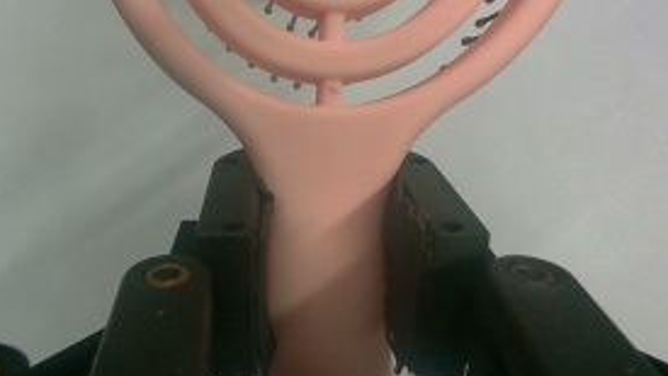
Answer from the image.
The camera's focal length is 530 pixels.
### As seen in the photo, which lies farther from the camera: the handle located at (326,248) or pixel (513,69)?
pixel (513,69)

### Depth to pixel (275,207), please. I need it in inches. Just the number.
3.5

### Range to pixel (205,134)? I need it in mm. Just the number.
209

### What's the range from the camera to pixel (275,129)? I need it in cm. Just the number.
8.3

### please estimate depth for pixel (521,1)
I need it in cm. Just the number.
8.5

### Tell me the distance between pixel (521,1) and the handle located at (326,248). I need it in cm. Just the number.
5.0

